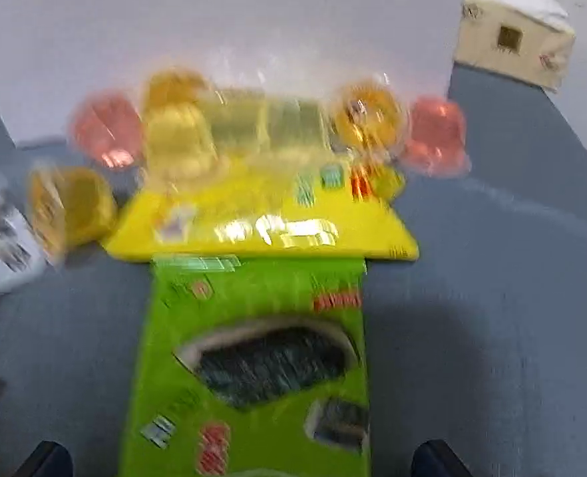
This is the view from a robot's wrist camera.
### Tell me how far into the scene the point at (347, 268) sits, measured from the camera.
approx. 14.1 cm

### If you stretched a string from the point at (347, 268) straight to the point at (194, 464), how long would it be?
approx. 8.1 cm

### what depth is the point at (199, 120) at
approx. 18.7 cm

### Need depth of the point at (160, 453) from the camera.
approx. 9.4 cm

### What is the depth value of the point at (59, 85)?
approx. 20.7 cm

### Which is nearer in depth, the point at (16, 148) or the point at (253, 394)?
the point at (253, 394)

